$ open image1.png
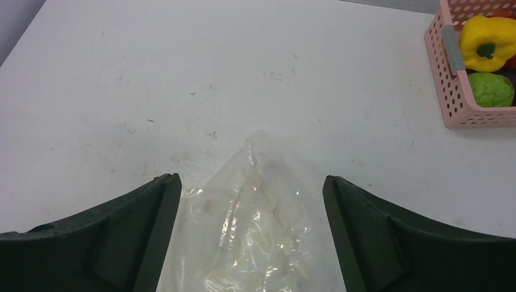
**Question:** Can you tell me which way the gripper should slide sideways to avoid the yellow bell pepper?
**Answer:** Left.

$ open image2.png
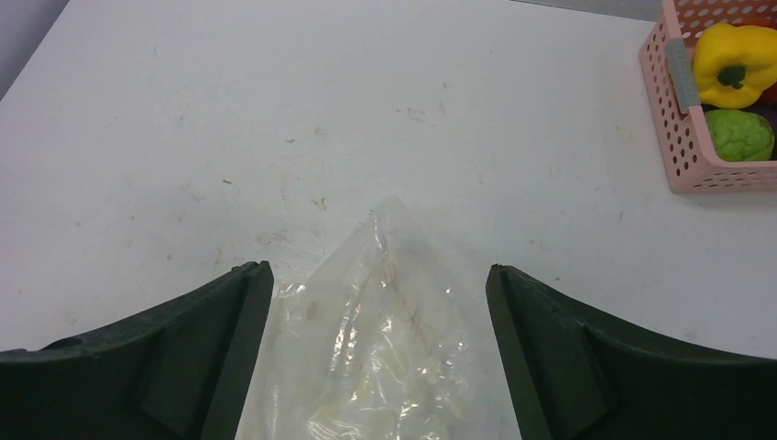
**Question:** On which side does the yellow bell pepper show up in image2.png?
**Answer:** Right.

